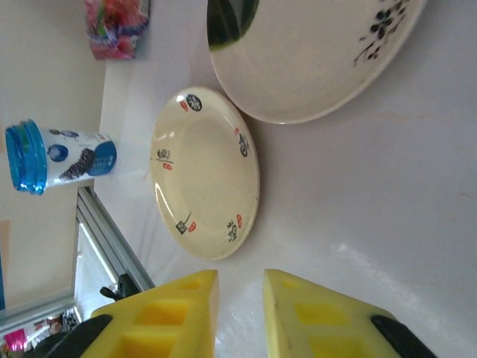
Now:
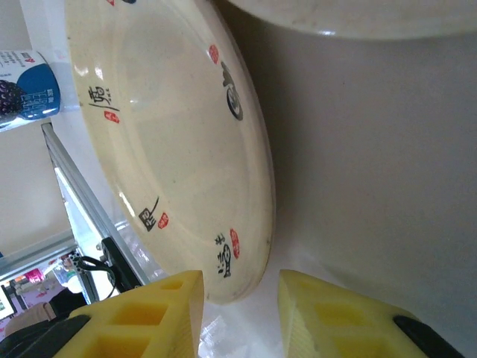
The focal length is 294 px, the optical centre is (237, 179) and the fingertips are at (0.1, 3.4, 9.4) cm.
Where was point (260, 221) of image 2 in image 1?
[254, 205]
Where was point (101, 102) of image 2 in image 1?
[163, 158]
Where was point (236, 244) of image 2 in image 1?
[240, 220]
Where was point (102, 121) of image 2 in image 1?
[161, 169]
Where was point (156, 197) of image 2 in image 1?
[189, 212]
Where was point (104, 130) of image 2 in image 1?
[161, 174]
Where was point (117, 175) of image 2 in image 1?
[164, 202]
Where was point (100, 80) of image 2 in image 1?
[166, 145]
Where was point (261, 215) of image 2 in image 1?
[255, 202]
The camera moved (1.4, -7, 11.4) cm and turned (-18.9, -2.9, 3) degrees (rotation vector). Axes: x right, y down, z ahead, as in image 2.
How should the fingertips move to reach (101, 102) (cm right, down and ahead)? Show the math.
Same point in image 1: (163, 158)
Lens distortion: small
With the camera's turn undone = (163, 158) rotated by (18.9, 2.9, -3) degrees = (170, 59)
Disparity in x = 170 - 101 = 69 px
Pixels from centre = 170 - 237 = -67 px
Depth = (focal length × move right - pixels from centre × move ahead) / disparity = (294 × 1.4 - (-67) × 11.4) / 69 = (411.6 - (-763.8)) / 69 = 1175.4 / 69 = 17.0 cm
Right of the camera = (x - centre x) × depth / focal length = (101 - 237) × 17.0 / 294 = -7.9 cm
Down from the camera = (y - centre y) × depth / focal length = (102 - 179) × 17.0 / 294 = -4.5 cm
From the fingertips = (right, down, depth) - fingertips = (-7.9, -4.5, 17.0) - (0.1, 3.4, 9.4) = (-8.0, -7.9, 7.6) cm
Between the fingers? no
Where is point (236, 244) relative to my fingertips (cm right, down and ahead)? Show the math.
Same point in image 1: (240, 220)
Lens distortion: small
With the camera's turn undone = (240, 220) rotated by (18.9, 2.9, -3) degrees = (255, 121)
Disparity in y = 121 - 244 = -123 px
Pixels from centre = 121 - 179 = -58 px
Depth = (focal length × move down - pixels from centre × move ahead) / disparity = (294 × (-7) - (-58) × 11.4) / (-123) = (-2058 - (-661.2)) / (-123) = -1396.8 / (-123) = 11.4 cm
Right of the camera = (x - centre x) × depth / focal length = (236 - 237) × 11.4 / 294 = 0.0 cm
Down from the camera = (y - centre y) × depth / focal length = (244 - 179) × 11.4 / 294 = 2.5 cm
From the fingertips = (right, down, depth) - fingertips = (0.0, 2.5, 11.4) - (0.1, 3.4, 9.4) = (-0.1, -0.9, 2.0) cm
Between the fingers? no
